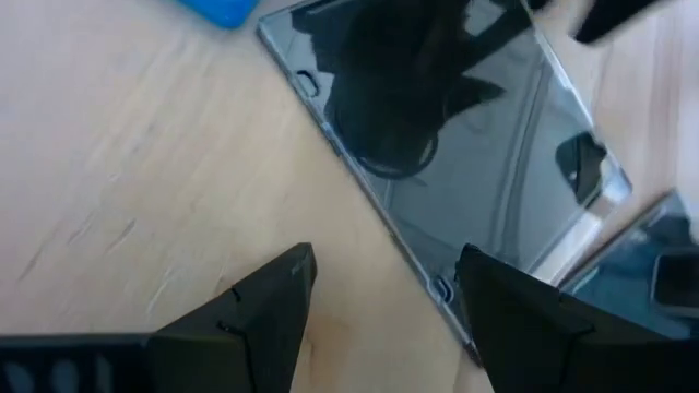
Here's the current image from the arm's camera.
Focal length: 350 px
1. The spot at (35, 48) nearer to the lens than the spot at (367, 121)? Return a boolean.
True
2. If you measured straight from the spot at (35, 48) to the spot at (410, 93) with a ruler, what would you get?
~108 mm
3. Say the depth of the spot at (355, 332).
~112 mm
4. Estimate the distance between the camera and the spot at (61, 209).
~84 mm
